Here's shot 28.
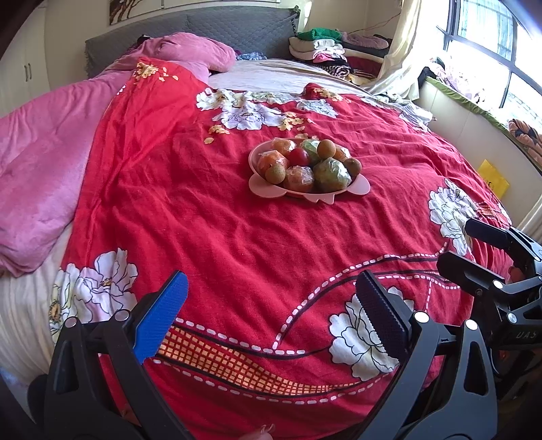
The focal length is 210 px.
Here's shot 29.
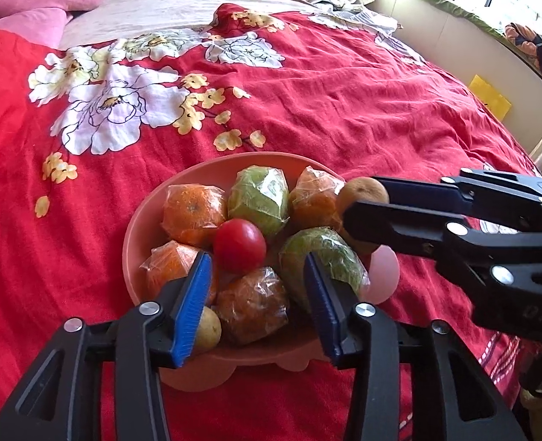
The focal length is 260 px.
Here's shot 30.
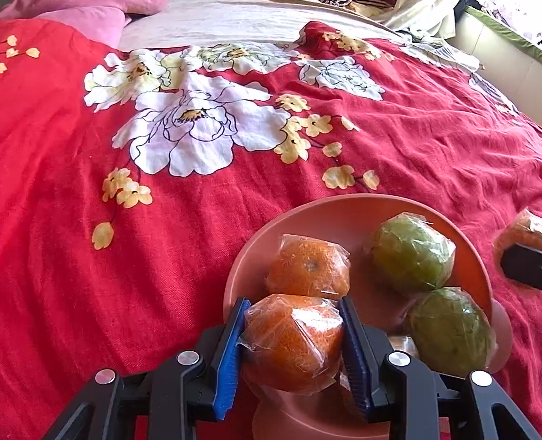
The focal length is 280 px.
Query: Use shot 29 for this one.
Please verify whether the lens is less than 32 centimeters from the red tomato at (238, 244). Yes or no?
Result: yes
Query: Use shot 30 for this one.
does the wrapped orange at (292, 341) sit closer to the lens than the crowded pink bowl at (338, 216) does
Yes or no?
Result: yes
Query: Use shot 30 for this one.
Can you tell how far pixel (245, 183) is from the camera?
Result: Looking through the camera, pixel (245, 183) is about 18.4 centimeters away.
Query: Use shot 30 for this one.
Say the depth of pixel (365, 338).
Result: Relative to the camera, pixel (365, 338) sits at a depth of 8.4 centimeters.
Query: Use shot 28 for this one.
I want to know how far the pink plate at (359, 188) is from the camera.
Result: The pink plate at (359, 188) is at a depth of 25.1 centimeters.
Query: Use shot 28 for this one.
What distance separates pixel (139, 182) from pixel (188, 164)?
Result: The direct distance between pixel (139, 182) and pixel (188, 164) works out to 7.9 centimeters.
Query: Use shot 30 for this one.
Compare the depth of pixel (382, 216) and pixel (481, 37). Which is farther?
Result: Of pixel (382, 216) and pixel (481, 37), the more distant from the viewpoint is pixel (481, 37).
